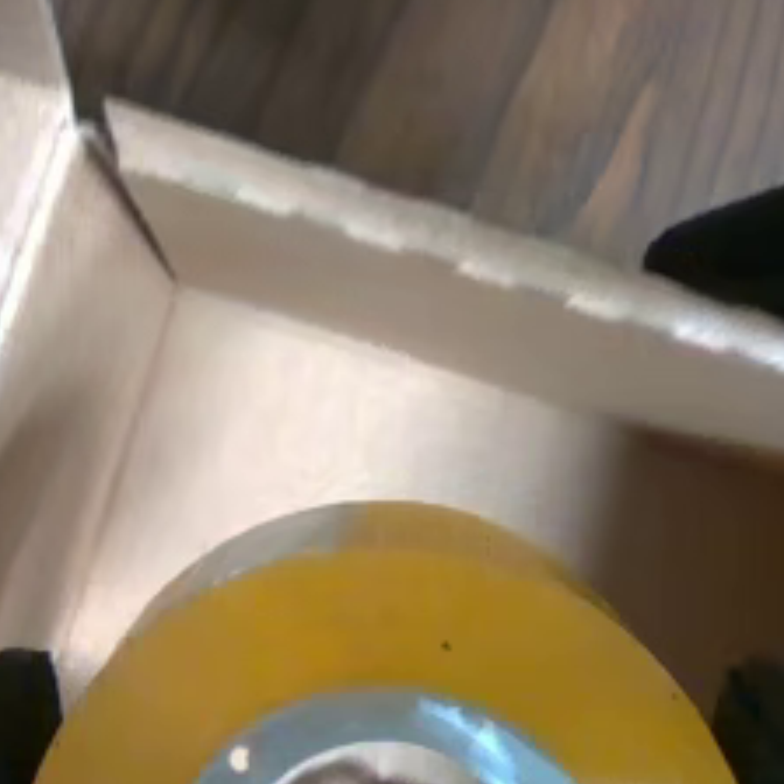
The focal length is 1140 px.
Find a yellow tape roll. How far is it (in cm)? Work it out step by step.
Location: (386, 701)
Edge pixels: (71, 722), (701, 722)
Size in the image = 701 - 71 = 630 px
Actual size: about 4.2 cm
Depth = focal length * actual size / size in the image = 1140 * 4.2 / 630 = 7.6 cm
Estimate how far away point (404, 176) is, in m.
0.203
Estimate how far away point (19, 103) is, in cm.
9.7
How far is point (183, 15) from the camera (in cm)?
20.1
